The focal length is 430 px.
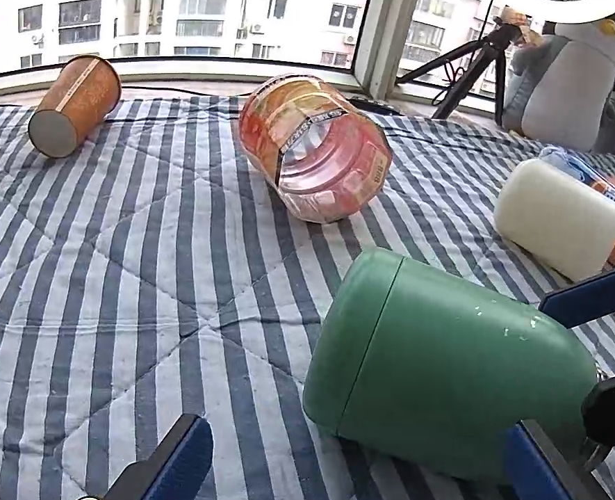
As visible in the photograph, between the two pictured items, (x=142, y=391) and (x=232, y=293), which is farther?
(x=232, y=293)

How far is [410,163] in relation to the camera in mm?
398

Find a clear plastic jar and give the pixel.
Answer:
(316,150)

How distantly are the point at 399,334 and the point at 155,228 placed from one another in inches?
7.31

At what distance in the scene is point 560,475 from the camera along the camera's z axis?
0.07m

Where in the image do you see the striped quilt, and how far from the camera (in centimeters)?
(10,258), 22.1 centimeters

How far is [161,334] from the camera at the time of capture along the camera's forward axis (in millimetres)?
196

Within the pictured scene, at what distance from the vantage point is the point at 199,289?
22.5 centimetres

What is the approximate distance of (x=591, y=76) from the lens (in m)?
0.52

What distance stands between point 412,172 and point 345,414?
284 millimetres

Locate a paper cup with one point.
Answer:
(76,106)

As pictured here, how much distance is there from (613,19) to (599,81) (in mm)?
111

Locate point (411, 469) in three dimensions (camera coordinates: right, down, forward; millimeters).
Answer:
(41, 89, 155)

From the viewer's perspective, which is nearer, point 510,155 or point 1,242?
point 1,242

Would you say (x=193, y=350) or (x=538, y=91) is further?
(x=538, y=91)

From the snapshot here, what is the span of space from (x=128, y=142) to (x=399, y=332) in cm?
31.7

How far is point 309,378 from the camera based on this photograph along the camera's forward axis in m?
0.15

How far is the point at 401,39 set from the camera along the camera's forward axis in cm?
55.2

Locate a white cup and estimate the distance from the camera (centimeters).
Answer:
[563,216], 26.7 centimeters

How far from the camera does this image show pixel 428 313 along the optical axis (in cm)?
13.5

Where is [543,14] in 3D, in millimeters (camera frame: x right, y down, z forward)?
(283, -313, 425)
